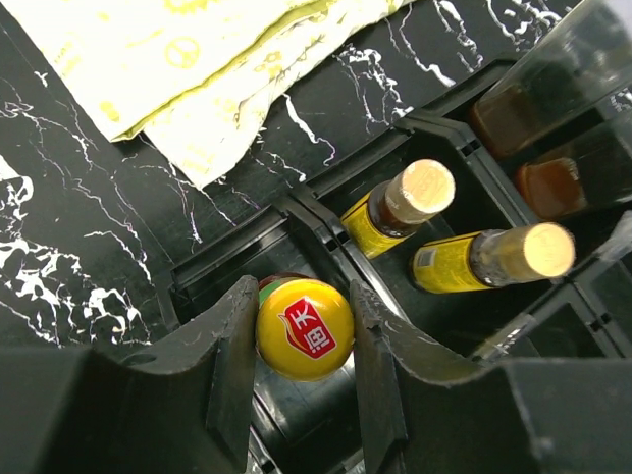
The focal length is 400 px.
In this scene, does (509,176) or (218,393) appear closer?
(218,393)

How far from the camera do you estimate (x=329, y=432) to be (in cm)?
29.6

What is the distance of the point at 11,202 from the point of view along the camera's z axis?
31.7 centimetres

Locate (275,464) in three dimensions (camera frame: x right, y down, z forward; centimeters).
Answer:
(-2.4, 13.8, 23.9)

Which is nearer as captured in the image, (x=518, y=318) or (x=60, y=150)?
(x=518, y=318)

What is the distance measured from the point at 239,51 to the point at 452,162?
7.76 inches

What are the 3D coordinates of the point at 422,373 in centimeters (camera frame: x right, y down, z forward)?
(1.7, 2.2, 6.4)

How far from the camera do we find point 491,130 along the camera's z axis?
0.32 meters

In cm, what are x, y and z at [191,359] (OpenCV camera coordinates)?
(-2.3, 2.3, 7.3)

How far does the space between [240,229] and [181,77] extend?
0.463ft

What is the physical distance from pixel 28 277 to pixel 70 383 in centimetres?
34.7

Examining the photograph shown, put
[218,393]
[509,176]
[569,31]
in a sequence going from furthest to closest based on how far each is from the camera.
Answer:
1. [509,176]
2. [569,31]
3. [218,393]

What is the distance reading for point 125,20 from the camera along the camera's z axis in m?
0.33

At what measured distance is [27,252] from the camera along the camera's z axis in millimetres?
312

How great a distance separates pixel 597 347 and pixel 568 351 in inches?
1.30

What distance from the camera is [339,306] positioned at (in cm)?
12.9

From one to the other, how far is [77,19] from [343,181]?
0.845 feet

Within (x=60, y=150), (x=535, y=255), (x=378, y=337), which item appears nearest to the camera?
(x=378, y=337)

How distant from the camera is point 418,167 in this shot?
19.9 centimetres

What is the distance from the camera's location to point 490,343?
10.41 inches

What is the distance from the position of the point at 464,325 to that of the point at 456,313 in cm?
2.8

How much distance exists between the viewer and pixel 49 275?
312 mm

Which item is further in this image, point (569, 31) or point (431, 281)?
point (431, 281)
